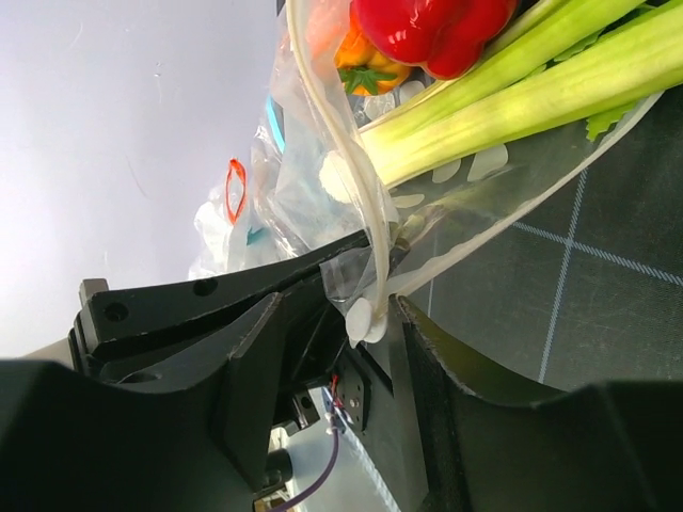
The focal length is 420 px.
delta depth the spot at pixel 326,488 vs the spot at pixel 107,346? Tell me briefly. -> Close to 19.5 in.
Determine whether the spot at pixel 139,242 or the spot at pixel 94,377 is closer to the camera. Tell me briefly. -> Going with the spot at pixel 94,377.
Determine whether the spot at pixel 345,249 is positioned farther from the camera than the spot at pixel 594,446. -> yes
Along the viewing direction, how far away is the spot at pixel 537,69? Tell me briefly. -> Maybe 6.6 in.
what is distance between the spot at pixel 537,69 and the spot at pixel 107,346
Tell me briefly. -> They're about 7.6 in apart.
